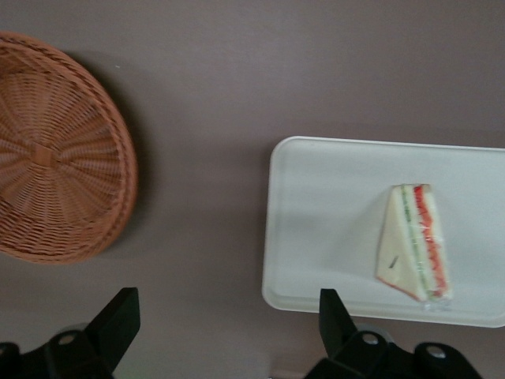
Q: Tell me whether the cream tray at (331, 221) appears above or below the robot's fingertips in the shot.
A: above
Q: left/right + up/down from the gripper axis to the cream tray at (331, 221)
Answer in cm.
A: 12.2 cm to the right, 3.1 cm down
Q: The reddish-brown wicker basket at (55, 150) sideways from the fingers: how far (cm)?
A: 25.9 cm to the left
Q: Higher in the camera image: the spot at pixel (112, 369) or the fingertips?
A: the fingertips
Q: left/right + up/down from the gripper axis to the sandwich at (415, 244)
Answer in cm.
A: 19.9 cm to the right, 3.7 cm down
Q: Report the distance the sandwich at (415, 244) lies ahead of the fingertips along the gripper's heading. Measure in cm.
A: 18.4 cm
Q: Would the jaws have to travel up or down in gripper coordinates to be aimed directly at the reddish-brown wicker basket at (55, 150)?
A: up
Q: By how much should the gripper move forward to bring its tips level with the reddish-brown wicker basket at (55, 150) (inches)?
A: 10.6 in
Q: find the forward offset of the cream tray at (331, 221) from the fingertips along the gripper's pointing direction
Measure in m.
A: 0.266 m
